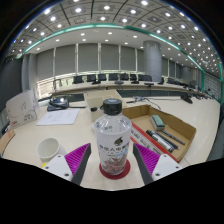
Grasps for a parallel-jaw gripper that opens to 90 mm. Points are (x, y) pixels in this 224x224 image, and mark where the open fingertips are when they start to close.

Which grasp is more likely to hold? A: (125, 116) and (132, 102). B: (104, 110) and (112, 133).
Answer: B

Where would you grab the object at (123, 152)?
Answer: [[92, 118], [133, 116]]

